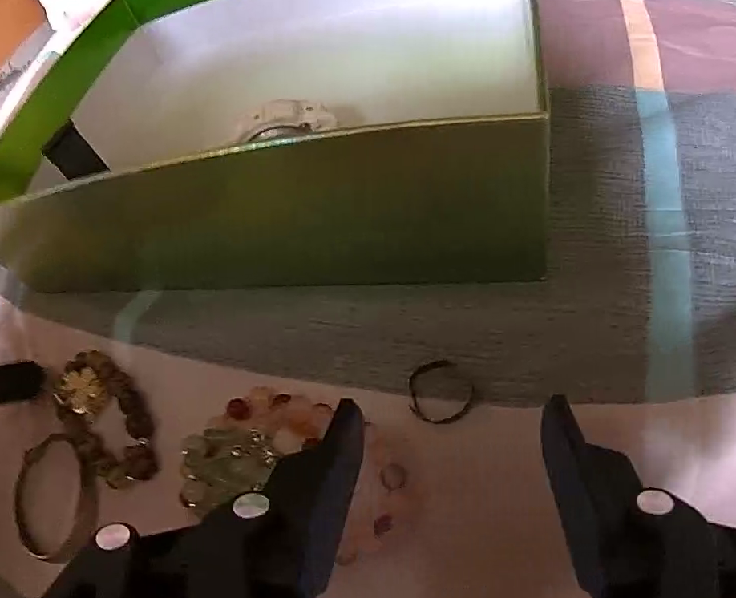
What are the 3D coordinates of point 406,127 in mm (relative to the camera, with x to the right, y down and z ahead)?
(8, -39, 107)

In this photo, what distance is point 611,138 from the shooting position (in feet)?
0.580

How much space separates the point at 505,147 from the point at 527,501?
0.311ft

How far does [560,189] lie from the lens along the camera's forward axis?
17.2 cm

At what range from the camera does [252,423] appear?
162mm

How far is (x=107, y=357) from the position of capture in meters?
0.196

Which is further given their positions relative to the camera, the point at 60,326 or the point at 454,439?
the point at 60,326

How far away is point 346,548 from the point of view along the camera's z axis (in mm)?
134

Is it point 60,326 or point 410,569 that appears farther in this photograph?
point 60,326

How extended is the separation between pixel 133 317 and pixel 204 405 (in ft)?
0.202

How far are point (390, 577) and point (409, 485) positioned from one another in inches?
1.13

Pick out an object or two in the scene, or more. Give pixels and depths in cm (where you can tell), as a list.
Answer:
- metal bangle (55, 504)
- white watch (283, 120): 17.6 cm
- coloured bead bracelet (240, 446)
- brown bead bracelet (103, 414)
- dark ring (439, 393)
- green box (320, 212): 14.0 cm

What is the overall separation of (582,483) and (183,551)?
71 millimetres

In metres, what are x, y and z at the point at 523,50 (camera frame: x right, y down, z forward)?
(0.074, -0.126, 0.217)

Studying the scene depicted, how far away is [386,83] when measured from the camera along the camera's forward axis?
0.232 meters

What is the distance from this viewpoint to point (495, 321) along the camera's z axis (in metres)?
0.154

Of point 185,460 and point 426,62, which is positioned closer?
point 185,460

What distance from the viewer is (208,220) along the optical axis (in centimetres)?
15.1
